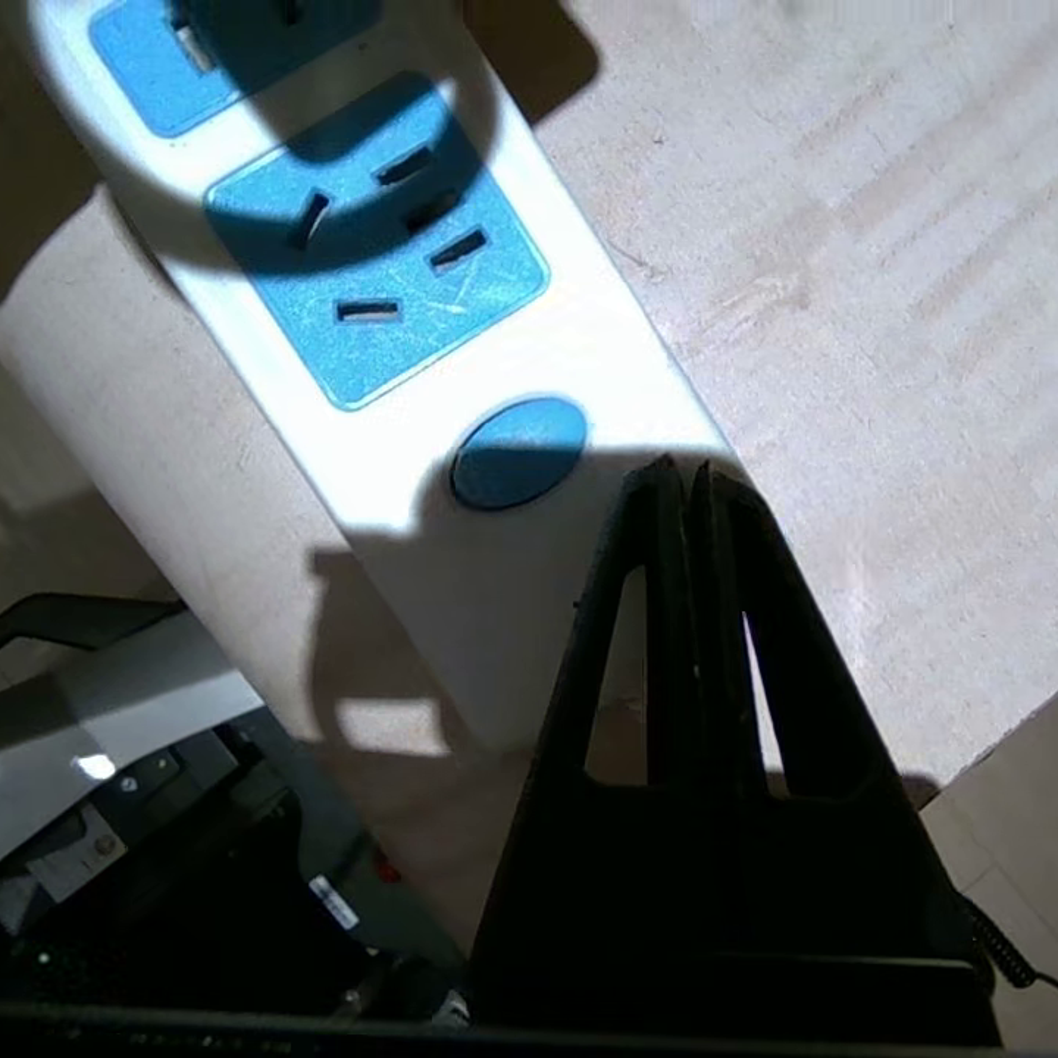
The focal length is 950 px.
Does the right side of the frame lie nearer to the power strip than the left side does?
no

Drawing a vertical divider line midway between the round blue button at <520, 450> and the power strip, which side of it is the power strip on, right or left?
left

